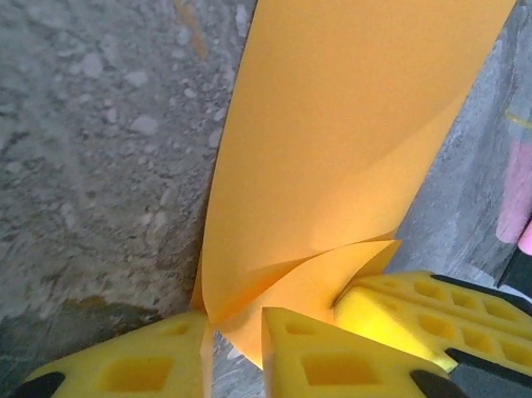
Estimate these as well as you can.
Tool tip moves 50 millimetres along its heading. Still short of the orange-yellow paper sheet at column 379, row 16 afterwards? No
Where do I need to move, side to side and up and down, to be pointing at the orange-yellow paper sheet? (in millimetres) right 30 / up 64
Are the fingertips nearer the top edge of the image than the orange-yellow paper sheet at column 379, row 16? No
